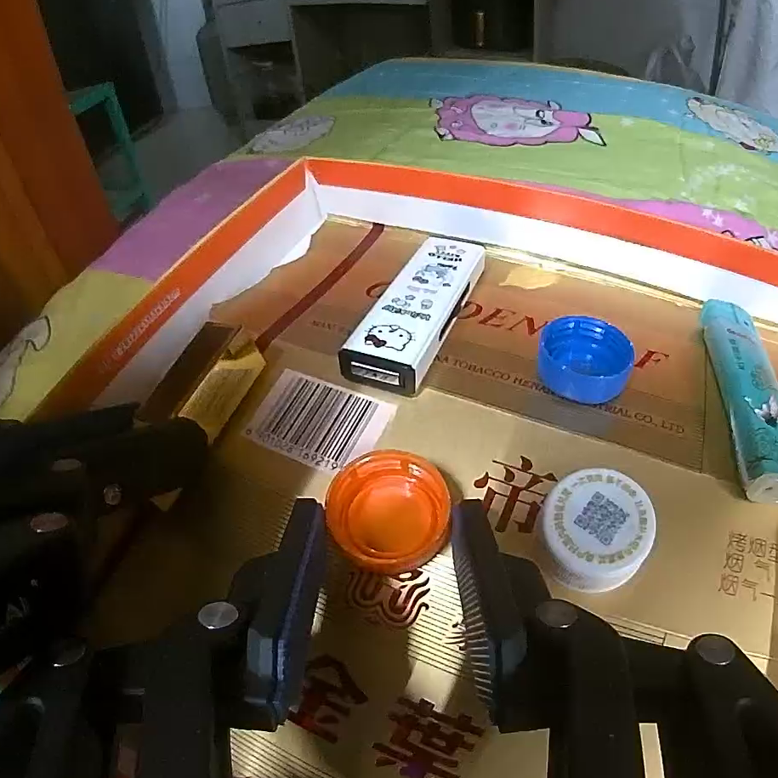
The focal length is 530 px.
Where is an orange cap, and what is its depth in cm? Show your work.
Location: (390, 511)
Opposite edges: (370, 452), (409, 570)
Size in the image = √((409 - 370)² + (570 - 452)²) = 124 px
Actual size ≈ 3.2 cm
Depth = focal length · actual size / size in the image = 530 · 3.2 / 124 = 13.7 cm
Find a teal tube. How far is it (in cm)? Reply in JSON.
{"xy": [756, 405], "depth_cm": 13.1}
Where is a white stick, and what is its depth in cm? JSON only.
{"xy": [416, 328], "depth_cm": 16.4}
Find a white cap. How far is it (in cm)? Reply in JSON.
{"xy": [599, 528], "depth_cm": 11.4}
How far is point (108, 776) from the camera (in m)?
0.05
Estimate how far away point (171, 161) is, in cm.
193.3
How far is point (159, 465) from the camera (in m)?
0.13
